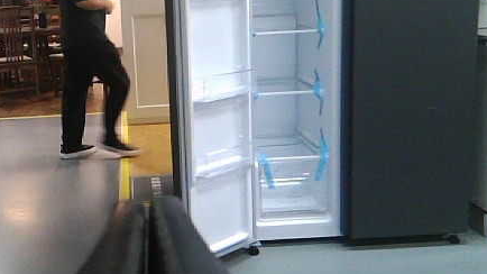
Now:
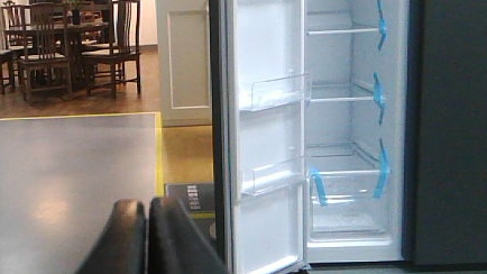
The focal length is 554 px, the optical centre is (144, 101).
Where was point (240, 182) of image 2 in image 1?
[195, 166]
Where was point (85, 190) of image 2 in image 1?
[54, 184]
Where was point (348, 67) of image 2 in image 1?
[293, 65]
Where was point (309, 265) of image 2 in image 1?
[259, 242]
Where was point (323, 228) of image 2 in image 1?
[271, 209]
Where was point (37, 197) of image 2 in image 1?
[8, 191]
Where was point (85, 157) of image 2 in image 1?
[54, 154]
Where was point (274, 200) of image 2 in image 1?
[226, 182]
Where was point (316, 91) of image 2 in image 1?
[265, 86]
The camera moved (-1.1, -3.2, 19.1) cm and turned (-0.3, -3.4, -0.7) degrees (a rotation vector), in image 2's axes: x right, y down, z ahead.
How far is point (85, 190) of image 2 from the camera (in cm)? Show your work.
In image 1: (54, 184)
Lens distortion: small
Corrected for the turn = (54, 184) rotated by (0.3, 3.4, 0.7) degrees = (87, 179)
Disparity in y = 179 - 190 = -11 px
Pixels from centre = 179 - 101 = 78 px
Depth = (focal length * move down - pixels from centre * move ahead) / disparity = (554 * (-3.2) - 78 * 19.1) / (-11) = (-1772.8 - 1489.8) / (-11) = -3262.6 / (-11) = 296.6 cm
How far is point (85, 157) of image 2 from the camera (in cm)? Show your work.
In image 1: (54, 154)
Lens distortion: small
Corrected for the turn = (54, 154) rotated by (0.3, 3.4, 0.7) degrees = (87, 150)
Disparity in y = 150 - 157 = -7 px, too small to triangulate
Estimated depth ≈ 360.9 cm
